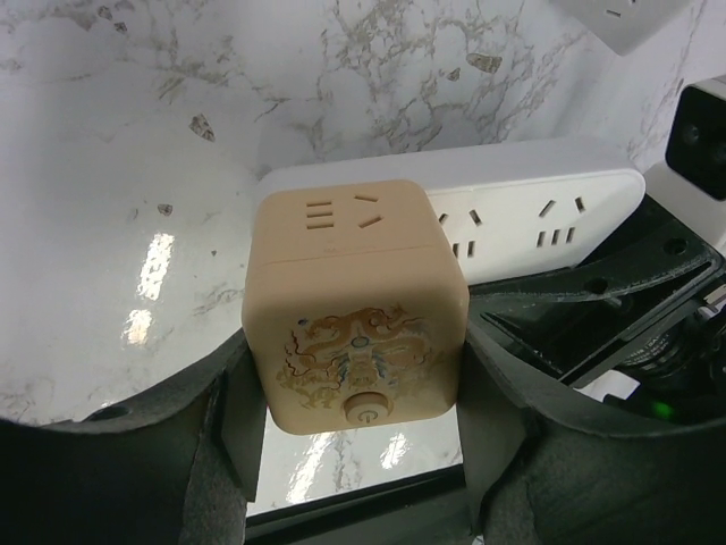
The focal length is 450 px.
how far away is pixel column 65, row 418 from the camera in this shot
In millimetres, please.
181
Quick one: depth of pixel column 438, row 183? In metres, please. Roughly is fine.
0.15
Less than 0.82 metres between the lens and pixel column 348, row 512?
Yes
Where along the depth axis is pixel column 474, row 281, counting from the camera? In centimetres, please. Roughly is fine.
18
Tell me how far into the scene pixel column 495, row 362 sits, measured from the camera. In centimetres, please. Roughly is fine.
10
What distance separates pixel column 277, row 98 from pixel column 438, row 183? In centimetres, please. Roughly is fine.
7
